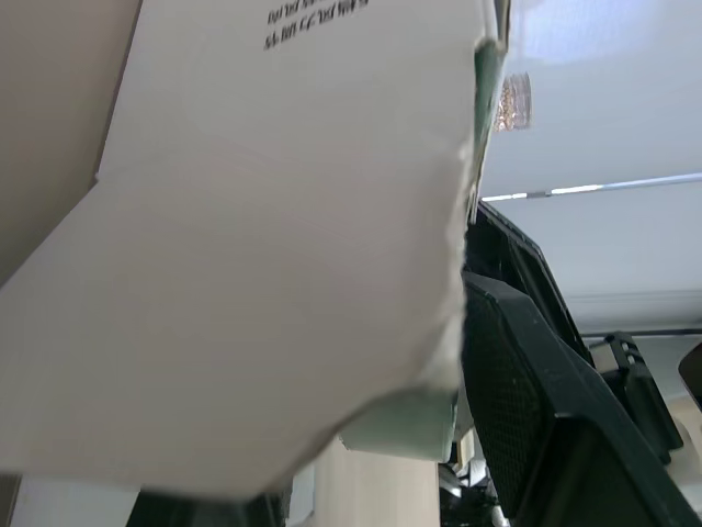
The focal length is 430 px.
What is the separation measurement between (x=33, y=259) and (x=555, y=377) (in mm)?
94

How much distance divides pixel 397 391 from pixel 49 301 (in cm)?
6.2

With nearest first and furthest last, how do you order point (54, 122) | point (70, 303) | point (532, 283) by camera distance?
point (70, 303), point (54, 122), point (532, 283)

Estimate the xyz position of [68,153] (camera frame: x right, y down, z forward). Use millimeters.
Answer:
(-63, -25, 97)

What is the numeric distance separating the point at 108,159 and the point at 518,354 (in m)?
0.09

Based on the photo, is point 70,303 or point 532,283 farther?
point 532,283

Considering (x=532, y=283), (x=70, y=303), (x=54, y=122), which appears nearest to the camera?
(x=70, y=303)

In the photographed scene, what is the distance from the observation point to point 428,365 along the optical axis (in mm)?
65

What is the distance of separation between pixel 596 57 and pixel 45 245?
97.4 centimetres

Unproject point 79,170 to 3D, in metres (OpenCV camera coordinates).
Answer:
(-0.062, -0.021, 0.100)

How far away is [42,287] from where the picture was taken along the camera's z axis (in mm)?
79

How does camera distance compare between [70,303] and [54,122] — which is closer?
[70,303]

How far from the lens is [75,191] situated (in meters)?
0.10

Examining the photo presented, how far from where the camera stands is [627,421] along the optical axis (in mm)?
57

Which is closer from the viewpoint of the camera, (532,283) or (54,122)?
(54,122)

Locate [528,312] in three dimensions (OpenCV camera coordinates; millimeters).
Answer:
(29, 8, 72)

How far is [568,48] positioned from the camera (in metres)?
0.81

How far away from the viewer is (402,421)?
8.7 centimetres

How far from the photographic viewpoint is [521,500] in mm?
64

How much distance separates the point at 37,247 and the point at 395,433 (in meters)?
0.08

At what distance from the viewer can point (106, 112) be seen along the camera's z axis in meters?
0.11

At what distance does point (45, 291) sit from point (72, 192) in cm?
3.0

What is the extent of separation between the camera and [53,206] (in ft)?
0.30
